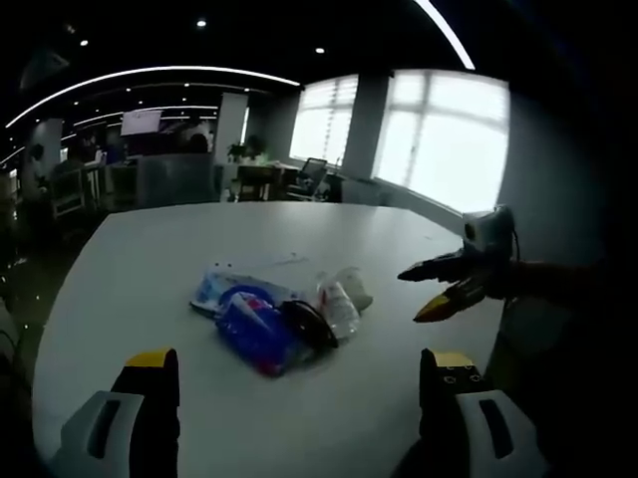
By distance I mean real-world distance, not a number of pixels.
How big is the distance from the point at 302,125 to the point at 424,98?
8.576 ft

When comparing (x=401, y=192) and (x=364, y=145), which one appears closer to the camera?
(x=401, y=192)

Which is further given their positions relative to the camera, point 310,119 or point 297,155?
point 297,155

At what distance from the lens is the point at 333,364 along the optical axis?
0.30 m

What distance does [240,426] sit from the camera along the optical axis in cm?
18.7

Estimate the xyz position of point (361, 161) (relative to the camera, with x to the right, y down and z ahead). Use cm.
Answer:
(66.9, -122.4, 267.0)

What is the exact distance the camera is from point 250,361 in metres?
0.28

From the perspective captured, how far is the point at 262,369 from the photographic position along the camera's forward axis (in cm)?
27.3

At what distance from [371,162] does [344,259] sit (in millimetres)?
2374

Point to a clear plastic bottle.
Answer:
(337,304)

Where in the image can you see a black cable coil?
[309, 324]

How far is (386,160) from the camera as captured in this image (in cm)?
241.5

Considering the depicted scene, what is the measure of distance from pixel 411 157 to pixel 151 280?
8.439 ft

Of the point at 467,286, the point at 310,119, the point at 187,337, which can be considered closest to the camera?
the point at 467,286

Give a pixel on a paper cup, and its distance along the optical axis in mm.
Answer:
(358,289), 423 mm

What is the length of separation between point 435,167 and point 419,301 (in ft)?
6.69

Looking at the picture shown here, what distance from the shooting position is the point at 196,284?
40.8 centimetres

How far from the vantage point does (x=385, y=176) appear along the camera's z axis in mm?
2461

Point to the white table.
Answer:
[130,289]

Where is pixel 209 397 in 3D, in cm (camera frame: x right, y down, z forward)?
(-14.0, 20.0, 21.2)

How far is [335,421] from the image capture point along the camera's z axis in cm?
21.3
